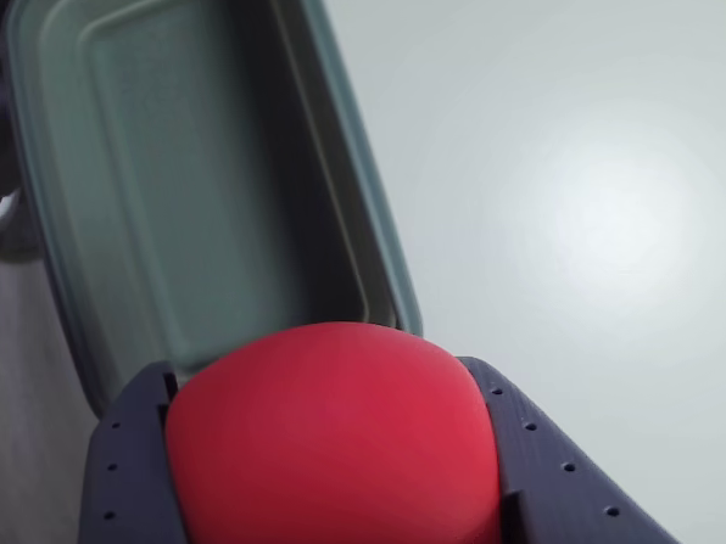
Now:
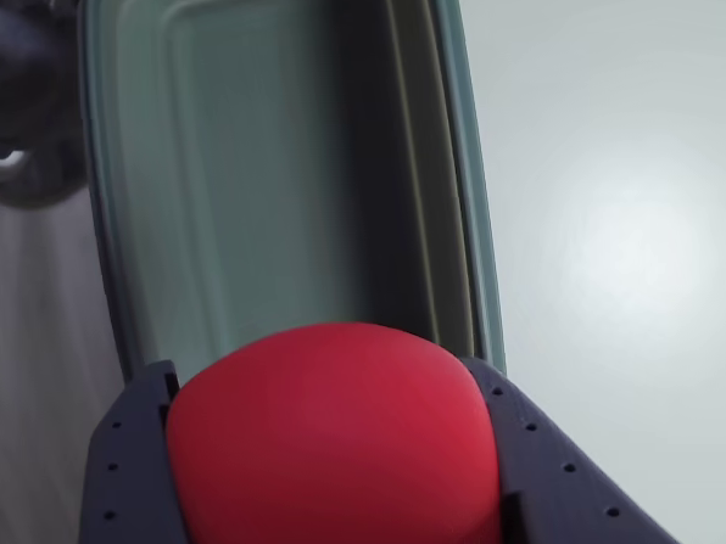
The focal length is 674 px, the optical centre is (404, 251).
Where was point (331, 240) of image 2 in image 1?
[245, 222]
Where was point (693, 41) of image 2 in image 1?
out of view
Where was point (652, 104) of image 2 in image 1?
[536, 49]
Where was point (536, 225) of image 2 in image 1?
[436, 181]
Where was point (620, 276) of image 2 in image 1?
[529, 218]
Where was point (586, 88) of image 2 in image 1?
[468, 45]
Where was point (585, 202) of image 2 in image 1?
[481, 152]
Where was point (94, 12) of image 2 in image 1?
[10, 48]
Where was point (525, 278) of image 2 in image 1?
[433, 232]
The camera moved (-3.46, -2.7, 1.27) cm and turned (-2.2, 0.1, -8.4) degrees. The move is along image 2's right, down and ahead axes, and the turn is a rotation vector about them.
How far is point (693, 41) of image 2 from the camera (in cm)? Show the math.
In image 1: out of view, so can't triangulate
Estimated depth ≈ 26.0 cm
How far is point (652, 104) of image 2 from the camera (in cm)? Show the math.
In image 1: (536, 49)
Lens distortion: too large to triangulate
Estimated depth ≈ 26.1 cm
